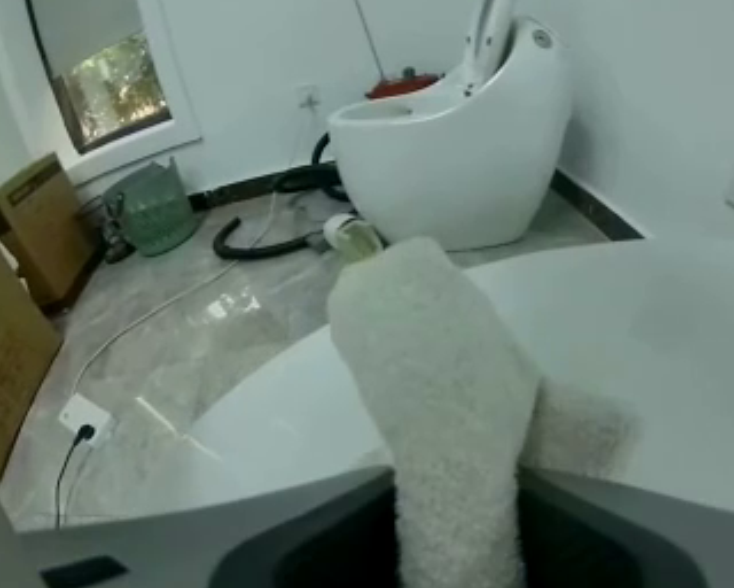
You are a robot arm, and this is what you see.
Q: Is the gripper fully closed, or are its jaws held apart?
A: Held apart, around an item
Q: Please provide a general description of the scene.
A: The scene is a room with pale walls and a glossy grey tiled floor, where a gripper holds a light, fuzzy piece of material over a smooth white surface. A white toilet stands against the far wall with a black hose on the floor beside it. Cardboard boxes and a translucent green basket are on the left, near a window.
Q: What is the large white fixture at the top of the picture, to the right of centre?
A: A toilet
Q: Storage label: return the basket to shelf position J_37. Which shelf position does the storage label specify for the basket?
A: J_37
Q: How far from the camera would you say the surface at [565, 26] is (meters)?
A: 0.826 meters
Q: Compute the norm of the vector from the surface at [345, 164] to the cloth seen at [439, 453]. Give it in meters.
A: 0.922 meters
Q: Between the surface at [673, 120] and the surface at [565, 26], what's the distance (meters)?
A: 0.566 meters
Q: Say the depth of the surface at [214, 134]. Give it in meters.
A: 1.509 meters
